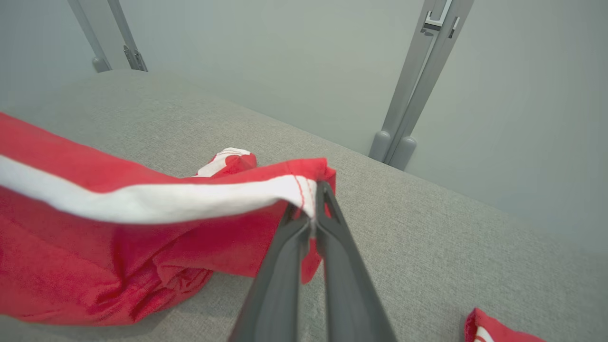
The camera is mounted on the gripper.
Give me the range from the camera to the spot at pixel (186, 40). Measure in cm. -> about 64.1 cm
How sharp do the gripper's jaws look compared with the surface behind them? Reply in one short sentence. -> The gripper's jaws look blurrier than the surface behind them.
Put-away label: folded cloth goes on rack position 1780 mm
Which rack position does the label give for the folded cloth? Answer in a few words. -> 1780 mm
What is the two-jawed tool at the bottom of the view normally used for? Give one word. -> Gripping
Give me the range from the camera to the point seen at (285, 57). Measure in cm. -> about 55.3 cm
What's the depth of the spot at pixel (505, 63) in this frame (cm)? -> about 38.4 cm
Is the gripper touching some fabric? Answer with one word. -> Yes
